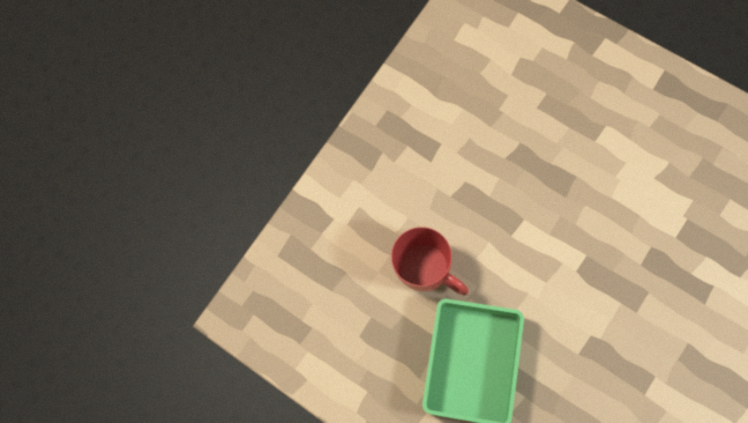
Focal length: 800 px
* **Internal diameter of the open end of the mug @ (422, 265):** 7.4 centimeters
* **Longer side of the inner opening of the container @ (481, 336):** 13.6 centimeters
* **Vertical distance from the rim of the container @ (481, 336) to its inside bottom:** 4.1 centimeters
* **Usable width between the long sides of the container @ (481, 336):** 10.1 centimeters
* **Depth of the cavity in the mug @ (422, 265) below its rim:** 7.6 centimeters
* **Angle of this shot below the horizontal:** 74°
